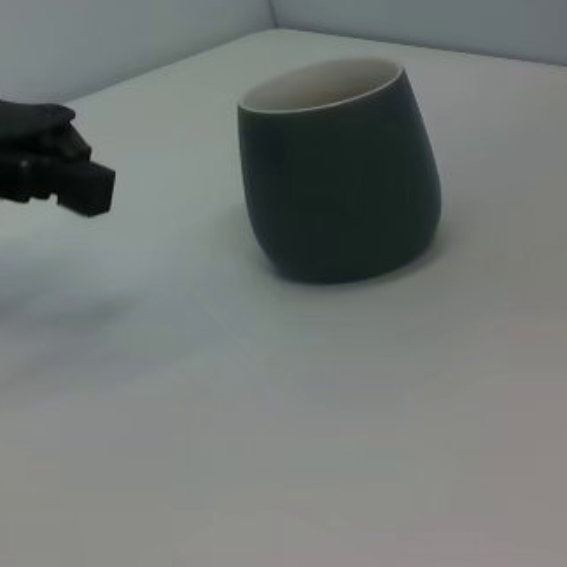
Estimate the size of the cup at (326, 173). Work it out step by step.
Physical size ≈ 9.0 cm
Endpoints: (245, 190), (432, 153)
Size in the image = √((432 - 245)² + (190 - 153)²) = 191 px
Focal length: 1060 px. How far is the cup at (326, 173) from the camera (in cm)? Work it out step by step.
Depth = focal length · physical size / size in the image = 1060 · 9.0 / 191 = 49.9 cm
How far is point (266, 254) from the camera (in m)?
0.525
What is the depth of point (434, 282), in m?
0.478
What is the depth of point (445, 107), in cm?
68.8
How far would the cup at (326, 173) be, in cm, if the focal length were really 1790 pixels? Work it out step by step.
Depth = focal length · physical size / size in the image = 1790 · 9.0 / 191 = 84.3 cm
